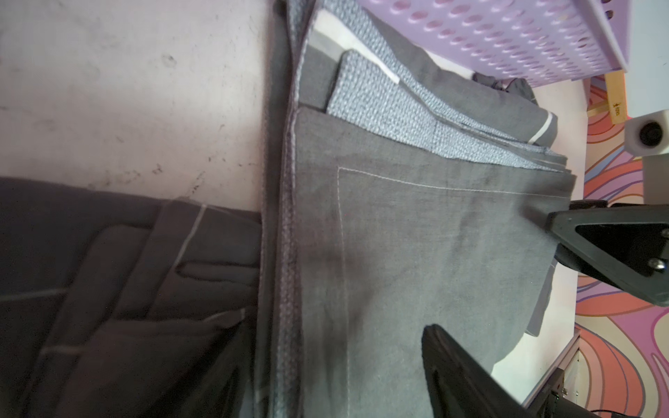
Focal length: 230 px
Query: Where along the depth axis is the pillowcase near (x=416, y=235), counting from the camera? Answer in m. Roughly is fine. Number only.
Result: 0.13
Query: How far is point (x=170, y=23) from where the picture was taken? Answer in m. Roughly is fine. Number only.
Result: 0.08
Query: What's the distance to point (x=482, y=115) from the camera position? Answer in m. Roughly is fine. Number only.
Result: 0.17
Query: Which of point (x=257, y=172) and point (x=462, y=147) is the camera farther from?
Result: point (x=462, y=147)
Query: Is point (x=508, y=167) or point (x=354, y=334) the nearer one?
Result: point (x=354, y=334)
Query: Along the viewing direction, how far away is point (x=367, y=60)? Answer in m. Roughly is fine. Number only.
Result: 0.10
